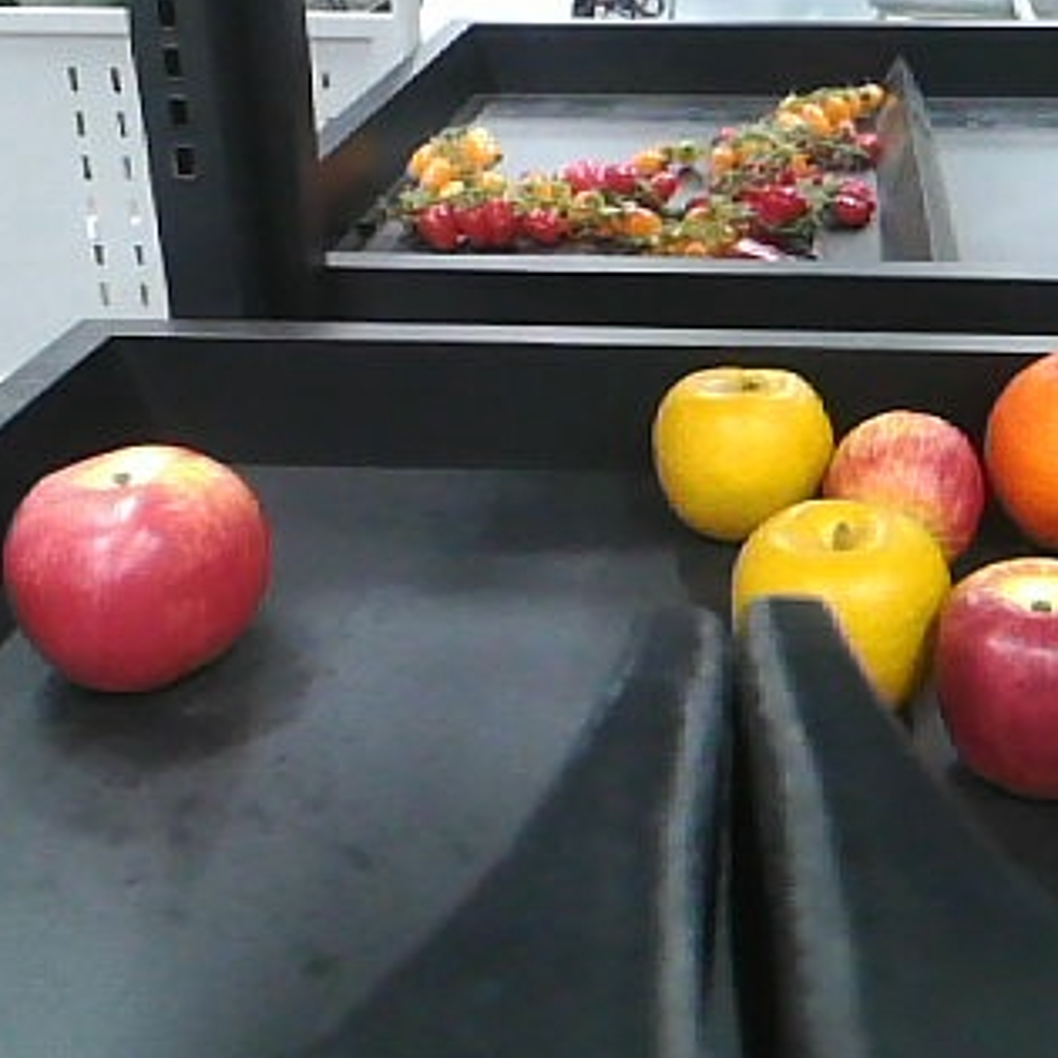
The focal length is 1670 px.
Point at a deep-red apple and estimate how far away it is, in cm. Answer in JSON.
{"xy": [139, 545], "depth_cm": 61.8}
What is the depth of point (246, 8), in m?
0.834
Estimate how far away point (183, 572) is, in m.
0.623
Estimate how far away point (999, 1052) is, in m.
0.066
